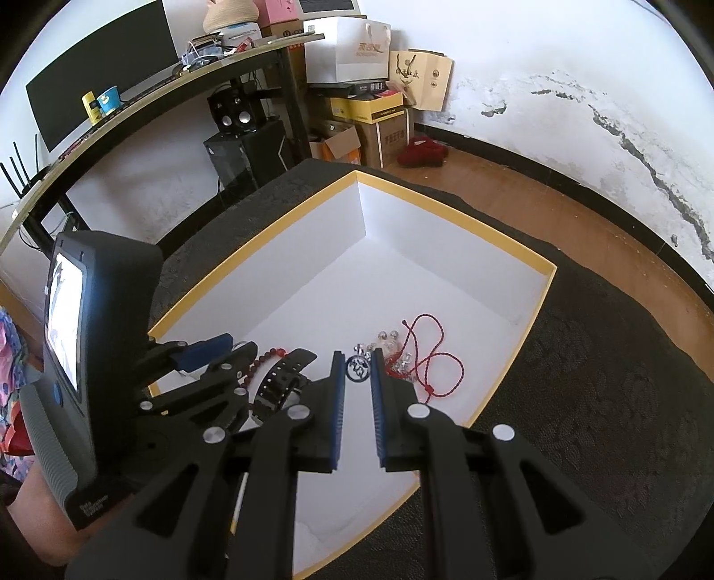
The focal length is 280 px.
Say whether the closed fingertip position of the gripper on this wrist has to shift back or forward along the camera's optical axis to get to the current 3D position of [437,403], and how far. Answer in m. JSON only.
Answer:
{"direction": "forward", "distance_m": 0.114}

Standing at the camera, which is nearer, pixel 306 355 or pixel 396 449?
pixel 396 449

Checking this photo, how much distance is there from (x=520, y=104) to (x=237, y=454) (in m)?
1.567

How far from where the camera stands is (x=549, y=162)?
1052 mm

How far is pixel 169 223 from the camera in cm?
108.6

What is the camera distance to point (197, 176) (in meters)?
1.073

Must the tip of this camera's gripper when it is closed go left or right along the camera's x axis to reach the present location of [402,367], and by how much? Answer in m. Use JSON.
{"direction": "right", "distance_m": 0.043}

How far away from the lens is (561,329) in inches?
10.45

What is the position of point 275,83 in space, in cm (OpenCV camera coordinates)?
(-42.0, -104.6, 102.6)

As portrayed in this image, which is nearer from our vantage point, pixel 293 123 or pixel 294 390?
pixel 294 390

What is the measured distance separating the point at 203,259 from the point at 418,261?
346 mm

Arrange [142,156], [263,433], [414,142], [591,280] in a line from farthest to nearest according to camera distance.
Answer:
[414,142]
[142,156]
[591,280]
[263,433]

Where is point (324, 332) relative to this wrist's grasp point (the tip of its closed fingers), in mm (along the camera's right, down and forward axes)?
(-40, 9, 175)

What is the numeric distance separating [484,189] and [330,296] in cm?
115.9

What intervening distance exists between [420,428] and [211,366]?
14.0cm

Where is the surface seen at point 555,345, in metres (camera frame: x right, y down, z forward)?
(0.230, 0.062, 0.256)

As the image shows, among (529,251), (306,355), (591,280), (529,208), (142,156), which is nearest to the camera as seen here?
(529,251)

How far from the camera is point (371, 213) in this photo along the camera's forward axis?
13.41 inches

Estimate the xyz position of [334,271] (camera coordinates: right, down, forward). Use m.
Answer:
(-0.032, -0.026, 0.352)

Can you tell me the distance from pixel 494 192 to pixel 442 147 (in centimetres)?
39.0

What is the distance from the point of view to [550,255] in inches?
13.18

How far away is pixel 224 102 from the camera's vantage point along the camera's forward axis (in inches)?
30.23

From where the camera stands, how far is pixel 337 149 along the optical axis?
3.470 ft

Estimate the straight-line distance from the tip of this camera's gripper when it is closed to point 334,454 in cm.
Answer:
6.3

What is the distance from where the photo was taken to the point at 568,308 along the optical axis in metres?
0.280

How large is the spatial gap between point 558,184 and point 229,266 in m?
1.558

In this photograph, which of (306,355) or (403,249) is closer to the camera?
(306,355)
